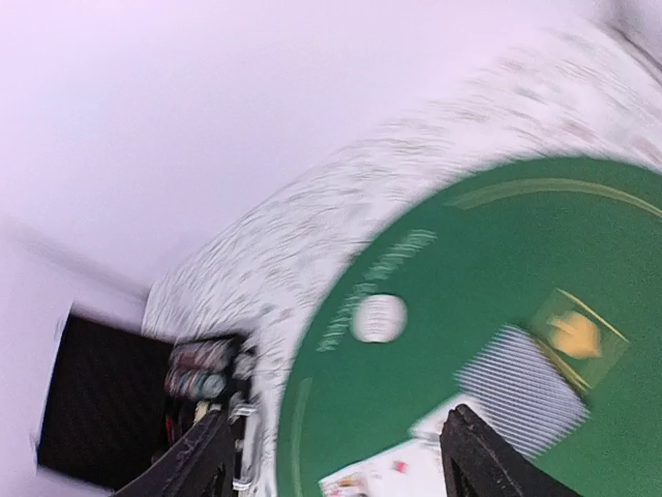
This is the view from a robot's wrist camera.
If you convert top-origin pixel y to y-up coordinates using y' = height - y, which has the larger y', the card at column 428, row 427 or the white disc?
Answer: the white disc
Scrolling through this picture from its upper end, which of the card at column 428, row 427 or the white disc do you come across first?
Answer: the white disc
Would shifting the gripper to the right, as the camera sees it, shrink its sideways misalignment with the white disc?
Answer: yes
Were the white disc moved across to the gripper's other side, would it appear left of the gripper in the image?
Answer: yes
